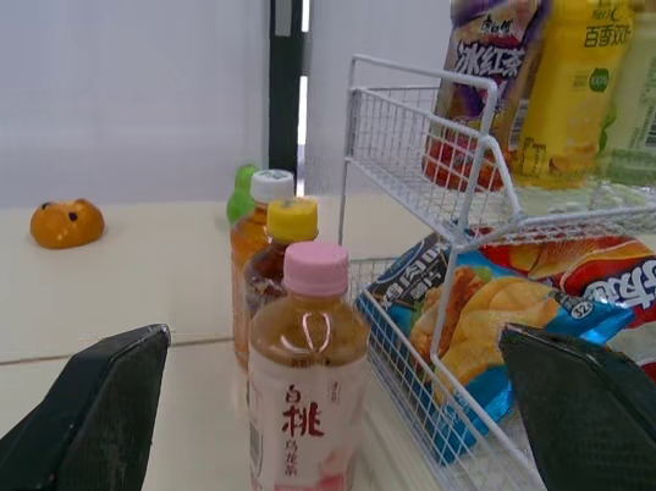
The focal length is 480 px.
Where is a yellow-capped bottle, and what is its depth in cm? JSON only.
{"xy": [590, 31], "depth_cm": 28.0}
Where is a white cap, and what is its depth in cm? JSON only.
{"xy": [273, 183], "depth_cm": 32.2}
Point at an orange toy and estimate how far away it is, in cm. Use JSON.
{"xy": [66, 225], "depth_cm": 57.1}
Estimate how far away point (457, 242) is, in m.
0.239
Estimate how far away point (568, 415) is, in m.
0.078
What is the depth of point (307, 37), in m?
0.801
